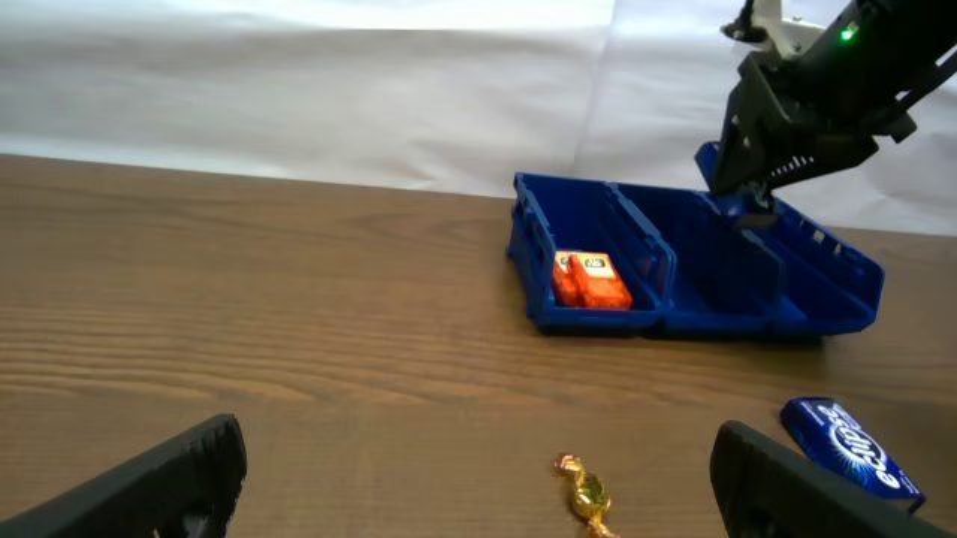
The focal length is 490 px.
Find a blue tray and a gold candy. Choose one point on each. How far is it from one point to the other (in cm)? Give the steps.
Blue tray: pixel (719, 278), depth ≈ 44.4 cm
Gold candy: pixel (589, 493), depth ≈ 26.7 cm
Gap across the image ≈ 20.1 cm
Depth gap = 44.4 - 26.7 = 17.7 cm
Distance = sqrt(gap across the image^2 + depth gap^2) = sqrt(20.1^2 + 17.7^2) = 26.8 cm
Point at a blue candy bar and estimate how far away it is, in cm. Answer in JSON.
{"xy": [826, 431], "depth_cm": 31.1}
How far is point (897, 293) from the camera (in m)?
0.558
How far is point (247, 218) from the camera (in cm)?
48.7
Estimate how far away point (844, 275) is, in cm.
41.7
